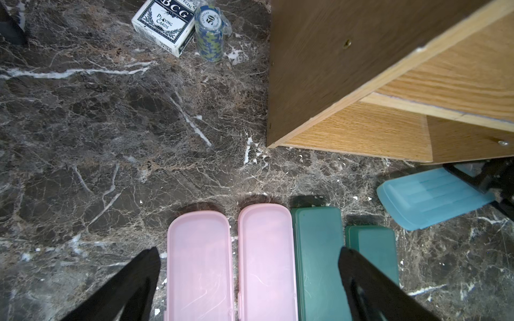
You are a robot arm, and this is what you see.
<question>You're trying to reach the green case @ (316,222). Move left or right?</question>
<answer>My answer: right.</answer>
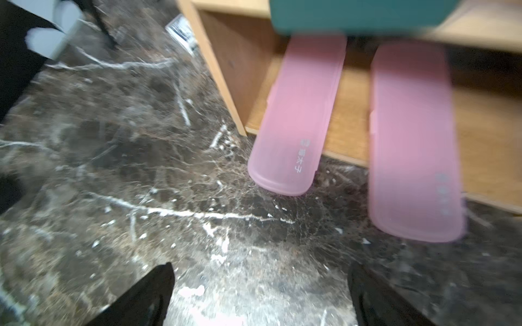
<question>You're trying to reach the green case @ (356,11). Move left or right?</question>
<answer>My answer: right.</answer>
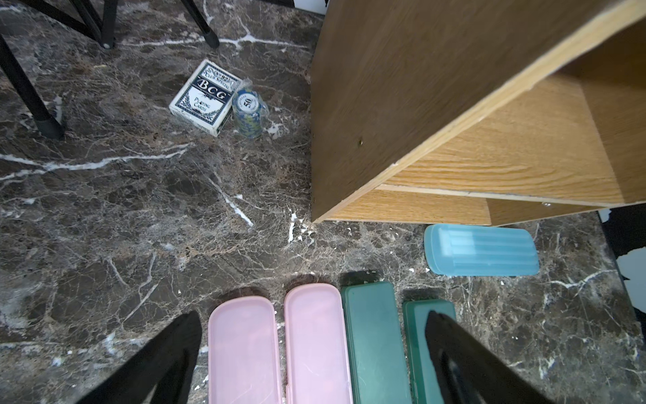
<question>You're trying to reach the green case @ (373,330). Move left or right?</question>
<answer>My answer: right.</answer>
